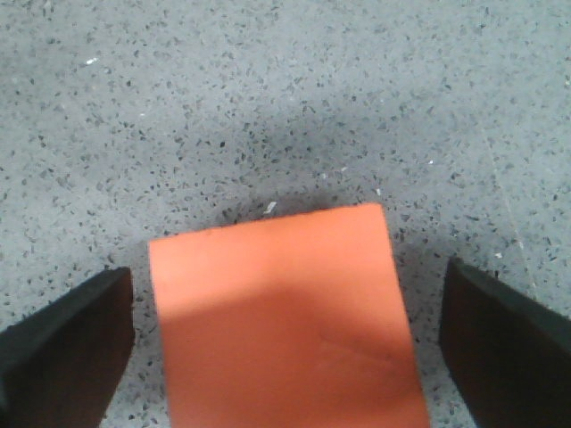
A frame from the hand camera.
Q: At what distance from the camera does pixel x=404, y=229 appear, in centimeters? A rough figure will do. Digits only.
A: 17
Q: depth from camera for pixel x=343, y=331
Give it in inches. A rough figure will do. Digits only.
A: 4
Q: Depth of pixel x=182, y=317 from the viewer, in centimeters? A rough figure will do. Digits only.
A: 10
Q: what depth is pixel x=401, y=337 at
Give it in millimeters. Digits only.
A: 104
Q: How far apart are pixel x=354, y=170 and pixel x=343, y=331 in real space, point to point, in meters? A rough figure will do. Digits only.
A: 0.09
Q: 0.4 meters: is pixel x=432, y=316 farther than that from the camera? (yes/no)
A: no
